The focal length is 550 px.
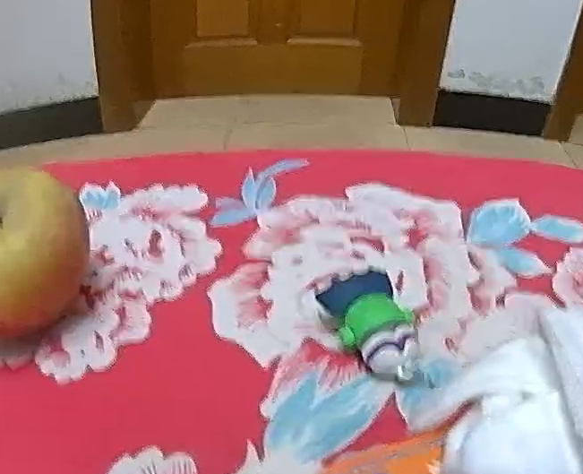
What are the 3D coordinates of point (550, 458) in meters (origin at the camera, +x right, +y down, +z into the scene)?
(0.052, 0.044, 0.096)

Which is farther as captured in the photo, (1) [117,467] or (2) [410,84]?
(2) [410,84]

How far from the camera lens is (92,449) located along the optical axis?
174 mm

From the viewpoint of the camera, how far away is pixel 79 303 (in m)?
0.23

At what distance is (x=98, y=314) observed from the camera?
226 mm

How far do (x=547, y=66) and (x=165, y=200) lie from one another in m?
1.48

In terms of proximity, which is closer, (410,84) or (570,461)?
(570,461)

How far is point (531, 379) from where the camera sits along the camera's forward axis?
0.11 m

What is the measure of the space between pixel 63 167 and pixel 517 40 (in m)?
1.41

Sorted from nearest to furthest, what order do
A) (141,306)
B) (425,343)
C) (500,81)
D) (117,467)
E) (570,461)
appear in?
(570,461) → (117,467) → (425,343) → (141,306) → (500,81)

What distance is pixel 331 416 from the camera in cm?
17.9

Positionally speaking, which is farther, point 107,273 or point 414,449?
point 107,273

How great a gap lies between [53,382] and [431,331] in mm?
152

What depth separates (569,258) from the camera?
24.5 cm

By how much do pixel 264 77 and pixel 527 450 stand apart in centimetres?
171.9

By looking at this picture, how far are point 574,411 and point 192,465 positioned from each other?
0.12 meters

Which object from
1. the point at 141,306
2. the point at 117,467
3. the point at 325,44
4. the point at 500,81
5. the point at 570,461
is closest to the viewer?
the point at 570,461

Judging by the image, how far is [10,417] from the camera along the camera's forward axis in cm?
18.6

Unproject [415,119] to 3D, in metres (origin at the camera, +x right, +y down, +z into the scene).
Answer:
(0.345, -0.355, 1.589)

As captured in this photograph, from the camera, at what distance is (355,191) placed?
29.1cm

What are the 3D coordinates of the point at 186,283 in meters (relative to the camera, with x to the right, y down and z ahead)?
(-0.046, 0.018, 0.238)

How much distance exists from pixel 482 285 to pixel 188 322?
126 millimetres

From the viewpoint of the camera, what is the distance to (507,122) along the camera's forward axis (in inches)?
61.36
